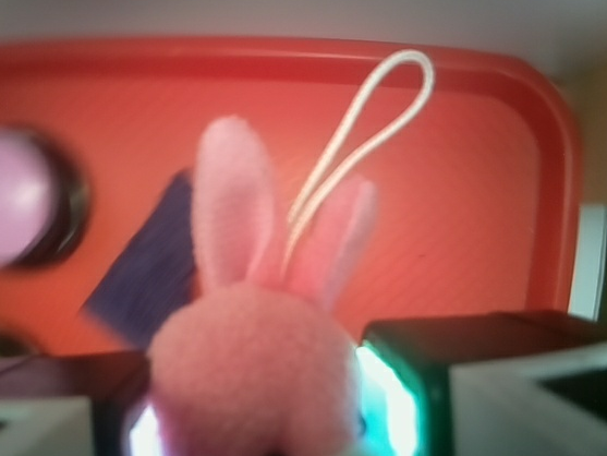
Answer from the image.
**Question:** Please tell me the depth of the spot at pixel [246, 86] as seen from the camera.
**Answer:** 19.3 centimeters

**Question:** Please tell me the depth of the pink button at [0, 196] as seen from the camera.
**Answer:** 16.2 centimeters

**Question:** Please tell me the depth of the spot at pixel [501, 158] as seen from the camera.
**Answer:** 20.7 centimeters

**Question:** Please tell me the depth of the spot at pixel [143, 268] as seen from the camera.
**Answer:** 18.9 centimeters

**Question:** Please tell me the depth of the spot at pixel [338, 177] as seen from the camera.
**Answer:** 20.0 centimeters

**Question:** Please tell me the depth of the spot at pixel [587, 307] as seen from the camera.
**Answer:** 21.9 centimeters

